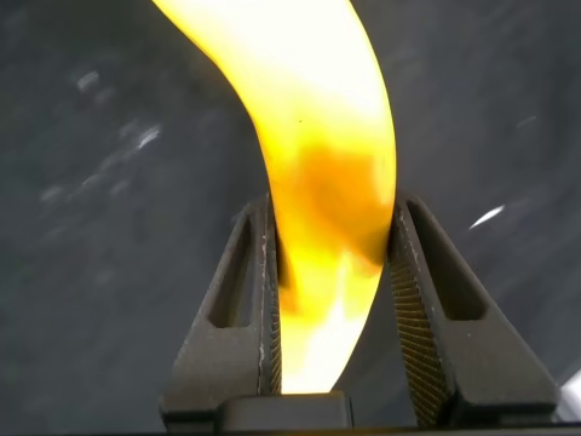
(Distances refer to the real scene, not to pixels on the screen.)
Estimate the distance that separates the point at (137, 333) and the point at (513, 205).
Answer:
The real-world distance between the point at (137, 333) and the point at (513, 205) is approximately 270 mm.
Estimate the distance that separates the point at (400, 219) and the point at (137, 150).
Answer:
The real-world distance between the point at (400, 219) and the point at (137, 150) is approximately 142 mm.
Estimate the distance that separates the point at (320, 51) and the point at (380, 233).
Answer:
The real-world distance between the point at (320, 51) and the point at (380, 233) is approximately 49 mm.
